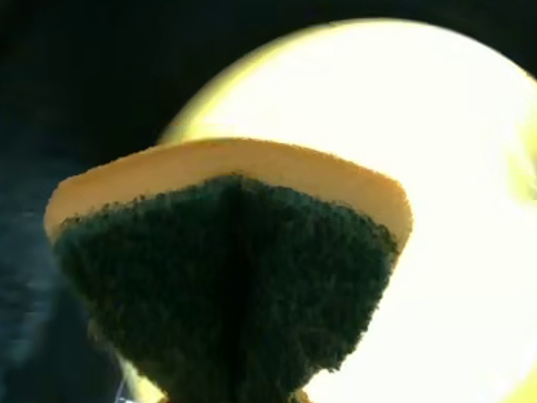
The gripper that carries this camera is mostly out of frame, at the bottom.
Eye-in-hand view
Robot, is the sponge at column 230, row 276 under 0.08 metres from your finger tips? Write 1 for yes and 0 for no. 1
